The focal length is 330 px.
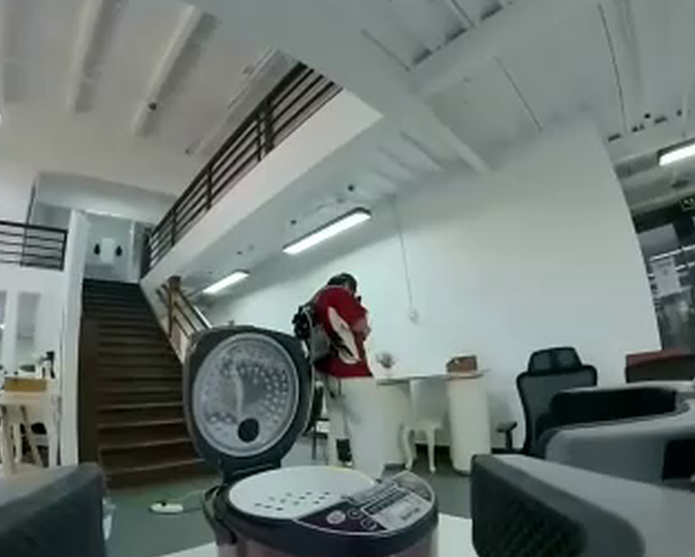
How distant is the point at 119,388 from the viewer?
285.5 centimetres

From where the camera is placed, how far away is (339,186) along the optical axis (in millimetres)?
3270

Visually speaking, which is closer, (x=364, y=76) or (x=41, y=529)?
(x=41, y=529)

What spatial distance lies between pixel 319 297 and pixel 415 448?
1.578m

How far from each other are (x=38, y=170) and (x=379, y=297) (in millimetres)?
6456

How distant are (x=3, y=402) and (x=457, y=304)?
135.41 inches

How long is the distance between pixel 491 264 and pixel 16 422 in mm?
3737

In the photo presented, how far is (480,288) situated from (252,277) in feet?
11.546

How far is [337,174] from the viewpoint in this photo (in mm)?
2651

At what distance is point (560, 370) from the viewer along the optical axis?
202.1 centimetres

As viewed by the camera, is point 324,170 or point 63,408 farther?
point 324,170

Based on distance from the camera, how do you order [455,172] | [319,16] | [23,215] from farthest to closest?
[23,215]
[455,172]
[319,16]

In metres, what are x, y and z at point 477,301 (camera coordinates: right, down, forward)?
(1.119, 0.191, 2.835)

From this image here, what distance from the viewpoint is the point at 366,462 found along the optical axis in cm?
202.4

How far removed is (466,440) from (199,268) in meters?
3.983

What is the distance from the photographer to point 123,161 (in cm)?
576.7

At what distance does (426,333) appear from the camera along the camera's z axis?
3102 millimetres

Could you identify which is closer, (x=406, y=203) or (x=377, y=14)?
(x=377, y=14)

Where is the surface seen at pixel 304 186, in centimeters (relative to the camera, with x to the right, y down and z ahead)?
(-35.0, -77.8, 273.8)

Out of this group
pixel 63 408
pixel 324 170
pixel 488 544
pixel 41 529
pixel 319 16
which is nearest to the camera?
pixel 41 529

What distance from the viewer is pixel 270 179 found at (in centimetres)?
289.6

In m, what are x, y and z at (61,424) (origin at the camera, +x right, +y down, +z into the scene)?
(-1.895, 0.979, 1.618)

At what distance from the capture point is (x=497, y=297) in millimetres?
2721
